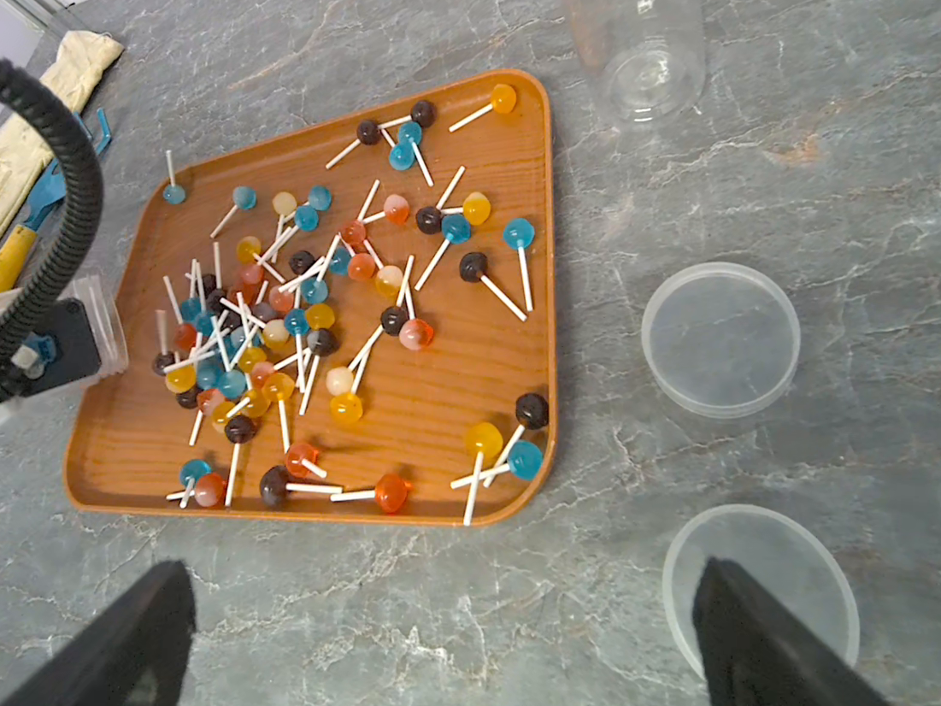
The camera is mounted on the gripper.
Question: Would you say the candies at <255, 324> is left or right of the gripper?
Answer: left

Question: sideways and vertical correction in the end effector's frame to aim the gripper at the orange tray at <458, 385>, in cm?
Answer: 0.7 cm right; 7.5 cm down

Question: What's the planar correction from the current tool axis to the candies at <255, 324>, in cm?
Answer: 10.6 cm left; 8.2 cm down

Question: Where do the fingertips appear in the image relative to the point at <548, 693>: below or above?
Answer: above

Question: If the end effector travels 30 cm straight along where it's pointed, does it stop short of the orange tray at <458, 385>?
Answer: no

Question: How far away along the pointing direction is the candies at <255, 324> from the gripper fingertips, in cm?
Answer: 21.6 cm

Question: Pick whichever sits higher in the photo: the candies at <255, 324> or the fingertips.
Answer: the candies at <255, 324>

